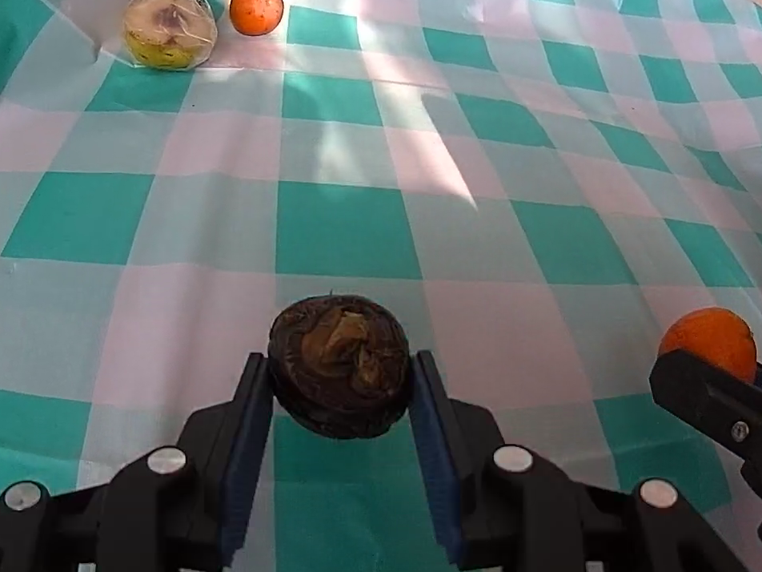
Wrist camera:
For my lab report, what is the width of the dark wrinkled fruit @ column 338, row 350, in inches?
=> 1.2
What's the distance from my viewpoint to the orange @ column 715, row 336, in inches?
=> 4.5
From the camera, how far is the dark wrinkled fruit @ column 338, row 350, in inches?
=> 4.3
what's the real distance the orange @ column 715, row 336 to the dark wrinkled fruit @ column 338, row 350
I need it in inches.
=> 4.4
